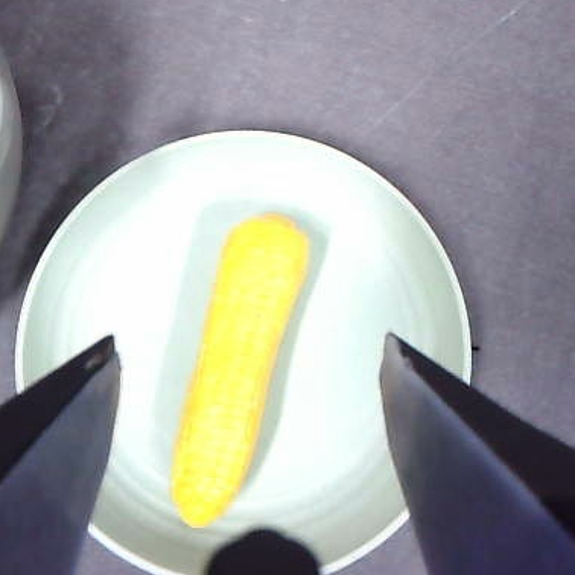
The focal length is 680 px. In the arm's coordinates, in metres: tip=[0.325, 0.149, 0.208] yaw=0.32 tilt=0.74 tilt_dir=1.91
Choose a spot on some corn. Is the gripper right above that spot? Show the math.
Corn: pixel (242, 358)
Going straight down, the gripper lands at: (254, 421)
Error right in the picture ≈ -0.004 m
Error up in the picture ≈ 0.025 m
Picture right, in the arm's axes = (cos(yaw), sin(yaw)) = (cos(0.32), sin(0.32)) = (0.949, 0.315)
Picture up, in the arm's axes = (-sin(yaw), cos(yaw)) = (-0.315, 0.949)
Move = error right · picture right + error up · picture up = -0.004 · (0.949, 0.315) + 0.025 · (-0.315, 0.949) = (-0.012, 0.022) m
New position = tip + move = (0.325, 0.149) + (-0.012, 0.022) = (0.313, 0.171) m
Distance to move = √((-0.012)² + 0.022²) = 0.025 m
Lined up (within 0.02 m)? 0.025 ≥ 0.02, so no
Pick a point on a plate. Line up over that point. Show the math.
Plate: pixel (406, 266)
Going straight down, the gripper lands at: (254, 421)
Error right in the picture ≈ 0.071 m
Error up in the picture ≈ 0.072 m
Picture right, in the arm's axes = (cos(yaw), sin(yaw)) = (cos(0.32), sin(0.32)) = (0.949, 0.315)
Picture up, in the arm's axes = (-sin(yaw), cos(yaw)) = (-0.315, 0.949)
Move = error right · picture right + error up · picture up = 0.071 · (0.949, 0.315) + 0.072 · (-0.315, 0.949) = (0.045, 0.091) m
New position = tip + move = (0.325, 0.149) + (0.045, 0.091) = (0.370, 0.240) m
Distance to move = √(0.045² + 0.091²) = 0.102 m
Lined up to begin with (within 0.02 m)? 0.102 ≥ 0.02, so no
